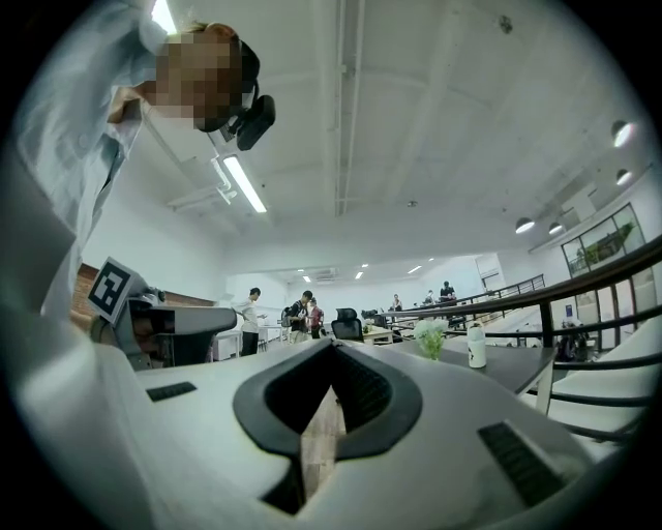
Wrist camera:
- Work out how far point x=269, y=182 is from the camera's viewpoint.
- Around 2.65 m
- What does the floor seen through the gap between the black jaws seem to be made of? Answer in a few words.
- Wood or wood-look planks
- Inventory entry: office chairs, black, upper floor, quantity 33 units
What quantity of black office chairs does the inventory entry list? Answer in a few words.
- 33 units
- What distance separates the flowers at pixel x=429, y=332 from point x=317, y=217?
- Around 3.63 m
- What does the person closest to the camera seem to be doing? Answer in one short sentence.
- They seem to be leaning over and handling or testing the gripper device.
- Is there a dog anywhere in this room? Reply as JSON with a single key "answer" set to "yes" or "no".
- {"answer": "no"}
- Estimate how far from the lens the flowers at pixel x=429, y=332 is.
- Around 0.51 m
